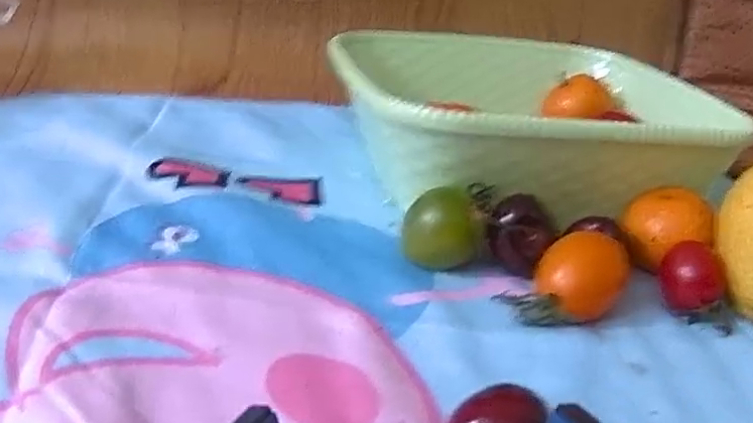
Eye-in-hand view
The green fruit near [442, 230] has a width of 1in.
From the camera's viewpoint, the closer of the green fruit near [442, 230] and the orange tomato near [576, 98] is the green fruit.
